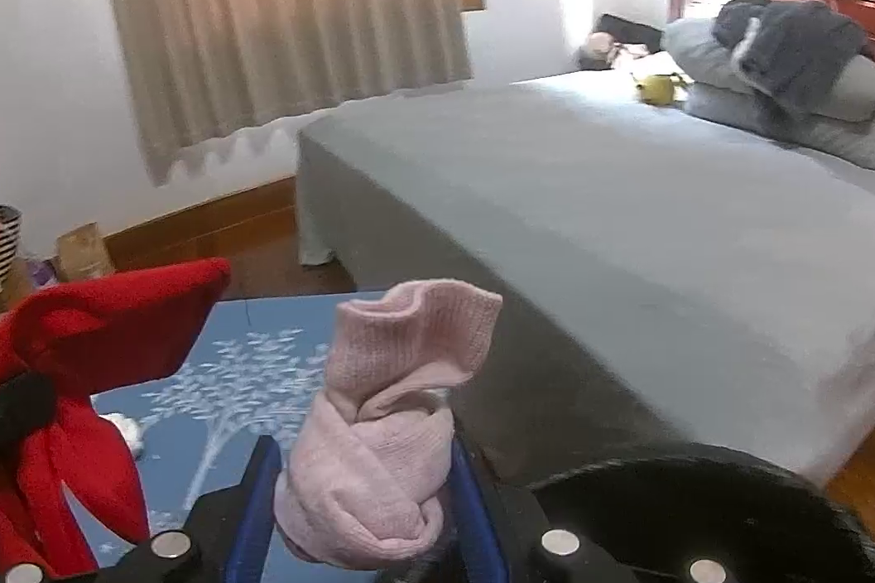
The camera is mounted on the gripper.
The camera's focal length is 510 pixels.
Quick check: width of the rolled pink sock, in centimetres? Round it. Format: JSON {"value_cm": 3}
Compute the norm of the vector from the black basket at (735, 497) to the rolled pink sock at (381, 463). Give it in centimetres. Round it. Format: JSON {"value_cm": 29}
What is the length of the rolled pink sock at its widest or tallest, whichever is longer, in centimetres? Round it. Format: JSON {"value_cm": 7}
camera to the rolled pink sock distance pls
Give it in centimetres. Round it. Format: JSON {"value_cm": 11}
